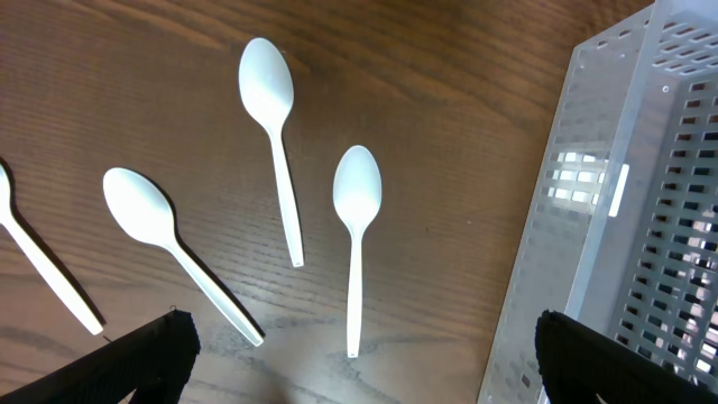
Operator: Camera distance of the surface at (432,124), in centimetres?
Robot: The camera is 28.3 centimetres from the surface at (432,124).
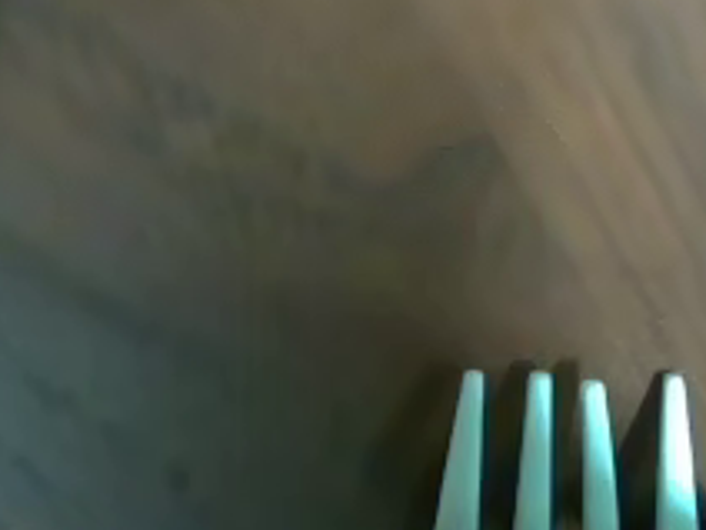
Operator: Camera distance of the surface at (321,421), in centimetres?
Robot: The camera is 9.0 centimetres from the surface at (321,421).
